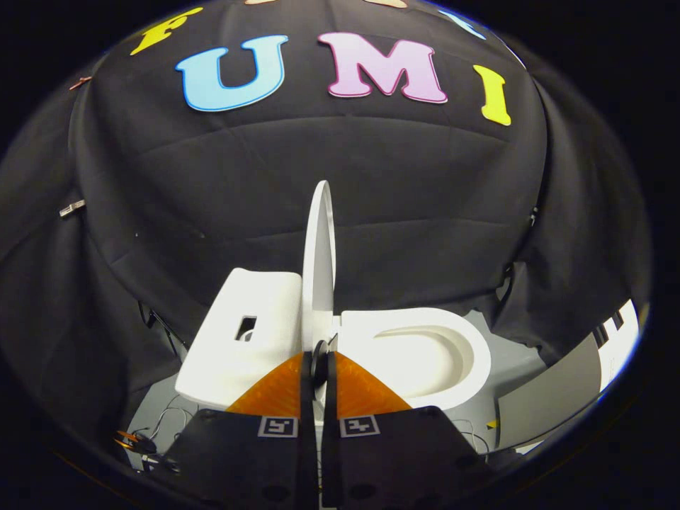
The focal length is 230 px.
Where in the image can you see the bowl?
[427,355]

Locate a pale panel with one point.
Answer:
(552,397)

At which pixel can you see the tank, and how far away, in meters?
(246,337), 0.378 meters

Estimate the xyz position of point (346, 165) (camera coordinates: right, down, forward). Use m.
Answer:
(0.024, -0.296, 0.625)

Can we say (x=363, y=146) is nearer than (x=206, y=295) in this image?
Yes

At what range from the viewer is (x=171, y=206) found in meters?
0.586

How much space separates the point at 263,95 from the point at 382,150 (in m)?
0.385

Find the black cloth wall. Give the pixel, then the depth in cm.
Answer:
(427, 212), 74.8 cm

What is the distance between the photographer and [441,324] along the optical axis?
1.924ft

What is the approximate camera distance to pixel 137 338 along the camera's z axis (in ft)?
2.286

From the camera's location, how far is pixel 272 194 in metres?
0.641

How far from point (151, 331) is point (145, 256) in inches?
18.24

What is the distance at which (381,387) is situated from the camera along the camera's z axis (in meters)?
0.096

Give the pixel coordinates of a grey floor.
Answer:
[511,368]

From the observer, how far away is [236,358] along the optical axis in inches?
12.87

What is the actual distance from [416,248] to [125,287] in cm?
116.5

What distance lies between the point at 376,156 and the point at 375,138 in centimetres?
6.2

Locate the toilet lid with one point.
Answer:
[319, 261]

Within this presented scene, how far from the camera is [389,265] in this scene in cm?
85.5

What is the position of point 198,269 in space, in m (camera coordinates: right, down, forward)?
(-0.516, 0.057, 0.738)

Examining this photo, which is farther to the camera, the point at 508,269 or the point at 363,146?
the point at 508,269

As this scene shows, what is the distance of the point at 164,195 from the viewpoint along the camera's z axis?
56.0 cm

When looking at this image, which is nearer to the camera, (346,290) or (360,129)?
(360,129)
